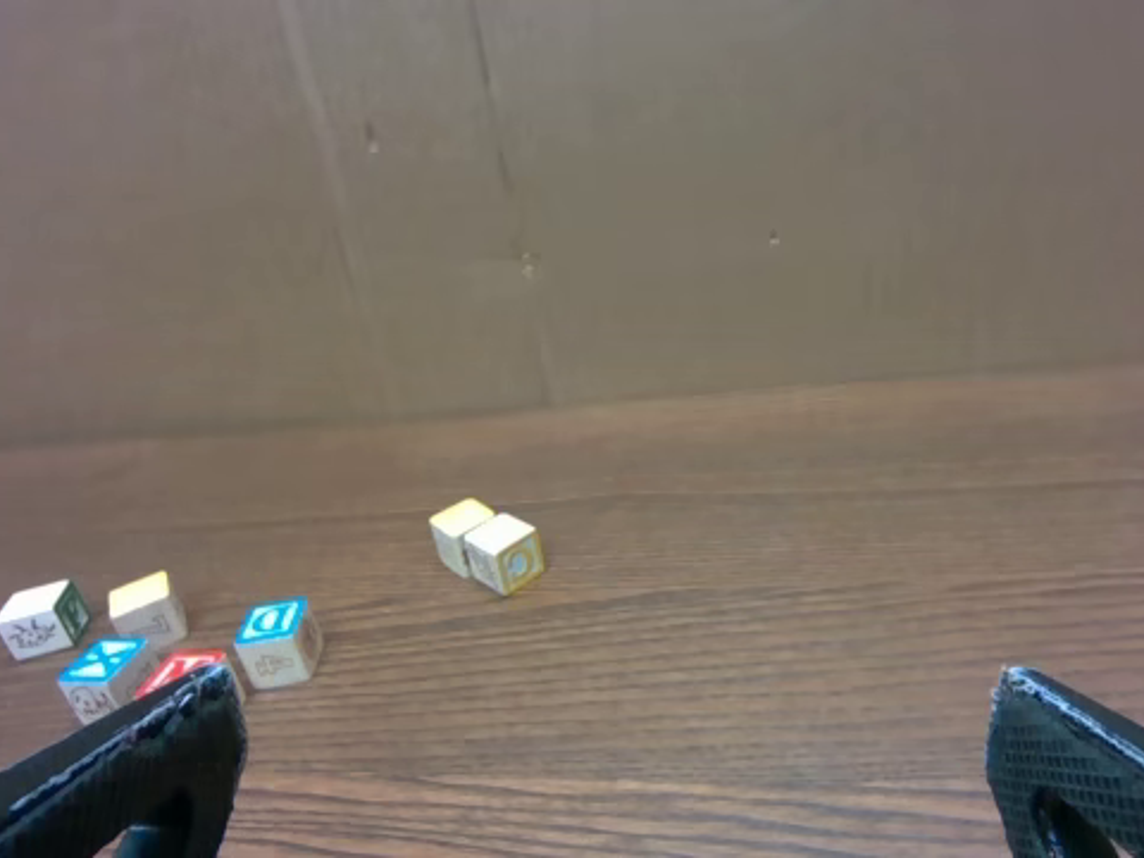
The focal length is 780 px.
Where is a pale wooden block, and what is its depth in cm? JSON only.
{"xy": [101, 680], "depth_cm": 36.8}
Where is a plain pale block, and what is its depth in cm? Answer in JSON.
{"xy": [41, 618], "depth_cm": 43.4}
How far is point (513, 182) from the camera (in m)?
0.589
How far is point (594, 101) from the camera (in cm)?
55.7
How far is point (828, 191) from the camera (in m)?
0.560
